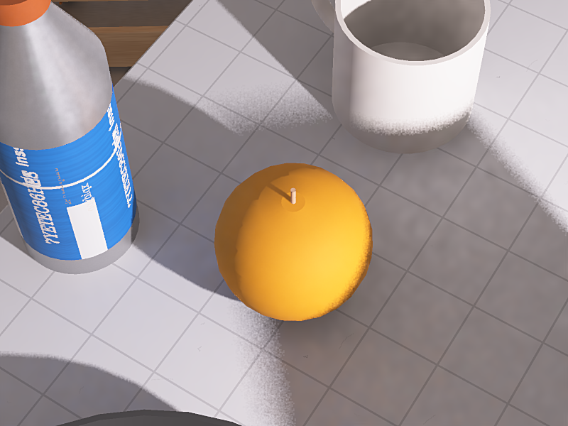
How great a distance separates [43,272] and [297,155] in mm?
158

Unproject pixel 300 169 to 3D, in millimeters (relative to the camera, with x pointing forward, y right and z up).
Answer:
(599, 8, 22)

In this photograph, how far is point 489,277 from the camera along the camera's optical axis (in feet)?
2.111

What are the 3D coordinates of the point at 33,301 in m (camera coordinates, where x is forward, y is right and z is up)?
(0.638, -0.134, -0.047)

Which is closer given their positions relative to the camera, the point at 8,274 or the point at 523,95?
the point at 8,274

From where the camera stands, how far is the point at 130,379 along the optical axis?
0.613 m

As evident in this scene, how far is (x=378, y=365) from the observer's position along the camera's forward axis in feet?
2.021

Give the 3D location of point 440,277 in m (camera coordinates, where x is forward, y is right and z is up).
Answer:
(0.644, 0.084, -0.035)

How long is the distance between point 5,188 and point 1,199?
1125 mm

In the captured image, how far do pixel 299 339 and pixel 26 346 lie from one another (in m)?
0.142

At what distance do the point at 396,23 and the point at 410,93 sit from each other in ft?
0.287

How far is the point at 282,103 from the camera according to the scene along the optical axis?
0.709 m

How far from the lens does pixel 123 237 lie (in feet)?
2.107

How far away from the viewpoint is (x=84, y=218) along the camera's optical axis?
0.604 m

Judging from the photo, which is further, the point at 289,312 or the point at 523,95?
the point at 523,95

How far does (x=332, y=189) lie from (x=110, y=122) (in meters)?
0.113

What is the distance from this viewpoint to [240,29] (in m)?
0.740

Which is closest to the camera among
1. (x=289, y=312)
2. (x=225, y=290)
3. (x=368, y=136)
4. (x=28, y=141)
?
(x=28, y=141)

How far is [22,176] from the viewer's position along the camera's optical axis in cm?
57.2

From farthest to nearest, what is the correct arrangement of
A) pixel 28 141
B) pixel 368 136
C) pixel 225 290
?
pixel 368 136 > pixel 225 290 > pixel 28 141

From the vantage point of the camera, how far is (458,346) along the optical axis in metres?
0.621

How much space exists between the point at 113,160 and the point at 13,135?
0.062m
